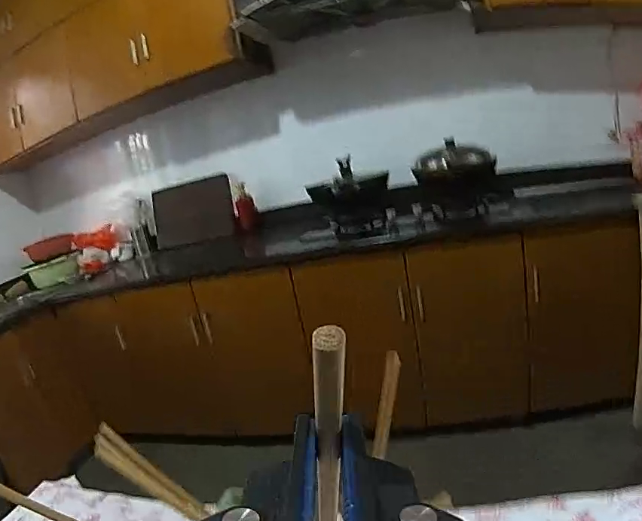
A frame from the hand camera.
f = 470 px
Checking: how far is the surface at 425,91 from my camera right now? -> Approx. 1.84 metres.
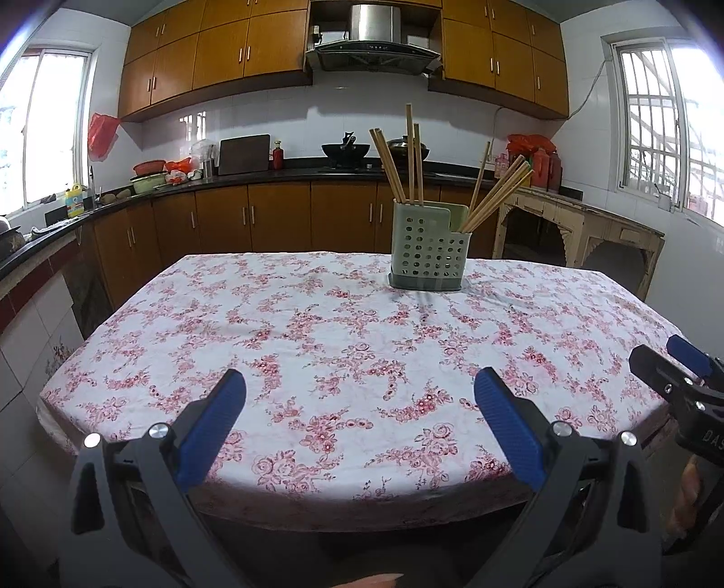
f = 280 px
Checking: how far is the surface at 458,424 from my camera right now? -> Approx. 0.23 metres.
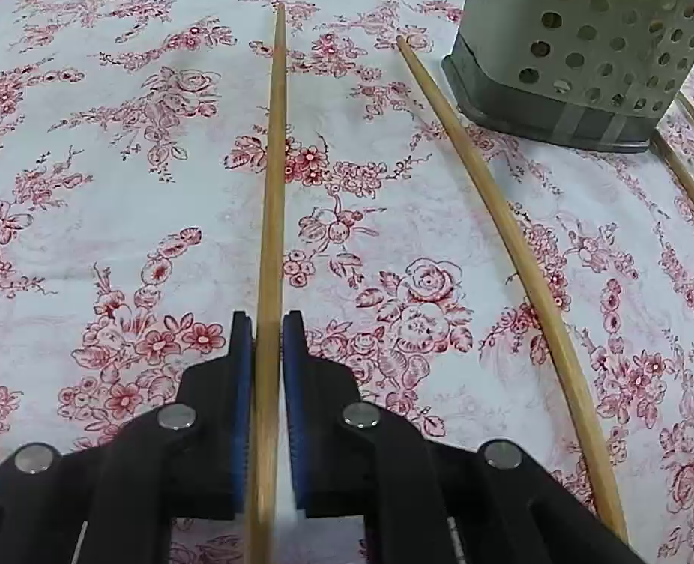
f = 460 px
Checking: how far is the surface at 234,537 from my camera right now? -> Approx. 0.10 metres.
